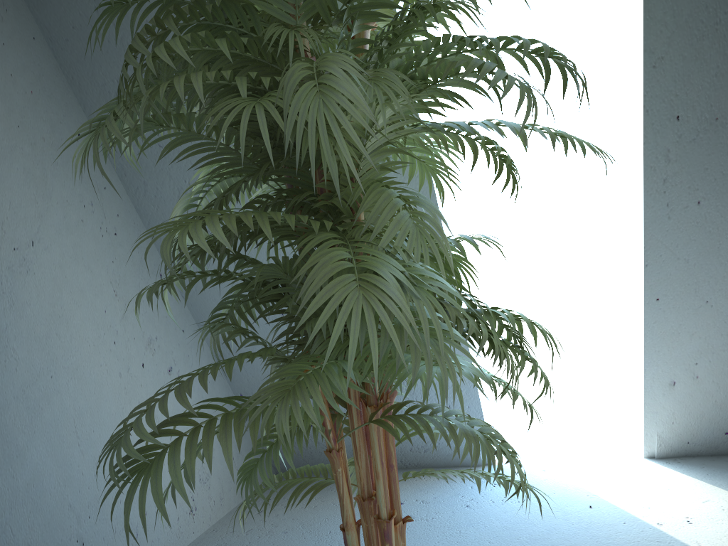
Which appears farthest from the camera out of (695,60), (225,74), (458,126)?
(695,60)

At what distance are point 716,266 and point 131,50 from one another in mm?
1995

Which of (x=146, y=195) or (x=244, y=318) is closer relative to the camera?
(x=244, y=318)

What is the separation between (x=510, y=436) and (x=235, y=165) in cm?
250

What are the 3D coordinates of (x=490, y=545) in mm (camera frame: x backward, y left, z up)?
(-2109, -422, -912)

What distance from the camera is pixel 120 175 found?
2289mm

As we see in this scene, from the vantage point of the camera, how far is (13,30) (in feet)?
6.20

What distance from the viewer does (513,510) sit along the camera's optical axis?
7.86ft

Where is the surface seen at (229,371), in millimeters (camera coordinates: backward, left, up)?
(-966, 206, -151)

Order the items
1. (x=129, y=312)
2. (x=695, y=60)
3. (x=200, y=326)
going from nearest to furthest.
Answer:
(x=695, y=60)
(x=129, y=312)
(x=200, y=326)

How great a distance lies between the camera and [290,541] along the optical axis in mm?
2353

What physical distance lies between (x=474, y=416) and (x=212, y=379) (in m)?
1.17

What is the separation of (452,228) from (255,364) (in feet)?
3.46

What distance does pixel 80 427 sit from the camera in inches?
77.1

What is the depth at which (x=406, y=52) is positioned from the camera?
1081 millimetres

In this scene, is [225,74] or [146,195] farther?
[146,195]

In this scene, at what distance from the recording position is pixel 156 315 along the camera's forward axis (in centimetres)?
242

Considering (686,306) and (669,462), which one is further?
(669,462)

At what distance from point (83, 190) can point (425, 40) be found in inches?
57.0

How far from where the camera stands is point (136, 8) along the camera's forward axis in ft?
4.13

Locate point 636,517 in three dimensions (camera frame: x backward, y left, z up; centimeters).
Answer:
(-219, -95, -85)

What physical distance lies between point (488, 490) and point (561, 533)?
1.73ft

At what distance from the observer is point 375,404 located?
116 centimetres
